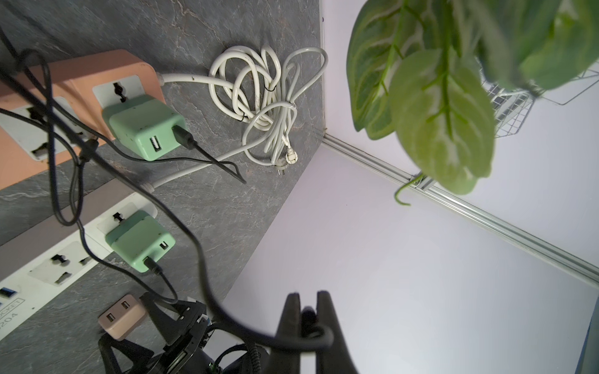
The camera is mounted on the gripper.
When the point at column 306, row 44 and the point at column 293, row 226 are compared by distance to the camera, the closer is the point at column 306, row 44.
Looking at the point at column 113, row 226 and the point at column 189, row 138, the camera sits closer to the point at column 189, row 138.
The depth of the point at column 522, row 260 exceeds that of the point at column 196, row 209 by 30 cm.
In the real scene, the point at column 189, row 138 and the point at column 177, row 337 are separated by 24 cm, point to point.
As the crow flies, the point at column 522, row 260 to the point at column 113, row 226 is 101 cm.
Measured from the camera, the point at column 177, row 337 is 27 cm away.
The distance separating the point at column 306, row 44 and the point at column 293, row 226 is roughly 54 cm.
